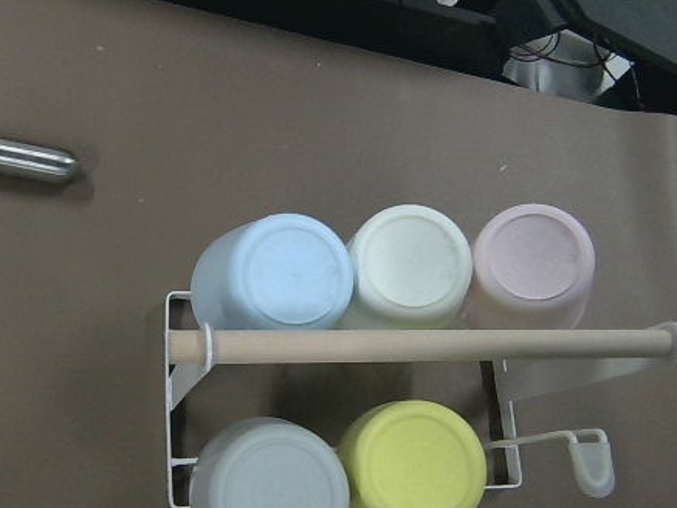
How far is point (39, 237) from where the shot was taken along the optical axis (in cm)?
44.3

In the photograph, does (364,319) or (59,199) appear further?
(59,199)

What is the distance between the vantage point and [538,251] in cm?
35.9

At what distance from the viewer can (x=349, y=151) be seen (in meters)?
0.528

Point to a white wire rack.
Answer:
(336,374)

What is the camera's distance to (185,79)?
0.508 m

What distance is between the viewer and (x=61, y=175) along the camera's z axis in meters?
0.447

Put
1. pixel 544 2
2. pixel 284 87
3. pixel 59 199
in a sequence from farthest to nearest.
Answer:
pixel 544 2 → pixel 284 87 → pixel 59 199

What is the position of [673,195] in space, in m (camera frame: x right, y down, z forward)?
(0.270, -0.047, 0.600)

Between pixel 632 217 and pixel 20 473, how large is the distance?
1.567 feet

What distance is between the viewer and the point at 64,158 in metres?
0.446

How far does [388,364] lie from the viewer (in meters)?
0.481

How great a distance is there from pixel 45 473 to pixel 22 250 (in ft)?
0.447

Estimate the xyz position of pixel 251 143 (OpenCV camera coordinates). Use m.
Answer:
(-0.061, -0.078, 0.507)

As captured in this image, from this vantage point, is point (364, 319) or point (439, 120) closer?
point (364, 319)

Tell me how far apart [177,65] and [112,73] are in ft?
0.150

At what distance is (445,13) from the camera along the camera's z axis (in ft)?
1.759

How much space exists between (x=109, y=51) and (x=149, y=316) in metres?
0.191
